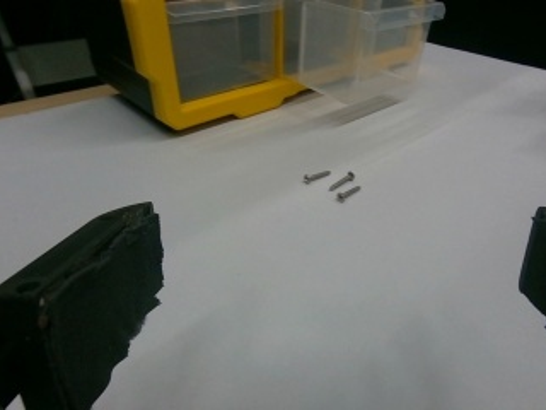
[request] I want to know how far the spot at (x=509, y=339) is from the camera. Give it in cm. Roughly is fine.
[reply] Approx. 17 cm.
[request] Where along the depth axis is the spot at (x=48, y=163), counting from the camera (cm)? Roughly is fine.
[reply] Approx. 29 cm.
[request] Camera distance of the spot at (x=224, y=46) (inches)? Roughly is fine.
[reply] Approx. 13 in.
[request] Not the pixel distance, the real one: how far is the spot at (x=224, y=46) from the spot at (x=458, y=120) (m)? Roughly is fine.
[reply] Approx. 0.24 m.
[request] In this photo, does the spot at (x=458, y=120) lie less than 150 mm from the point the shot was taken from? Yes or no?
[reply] No.
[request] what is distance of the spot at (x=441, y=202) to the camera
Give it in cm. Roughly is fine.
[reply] Approx. 26 cm.
